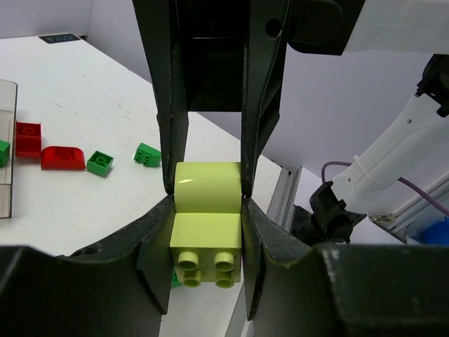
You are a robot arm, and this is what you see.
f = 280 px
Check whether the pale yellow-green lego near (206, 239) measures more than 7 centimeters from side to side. Nope
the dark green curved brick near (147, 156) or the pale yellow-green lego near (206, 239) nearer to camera The pale yellow-green lego
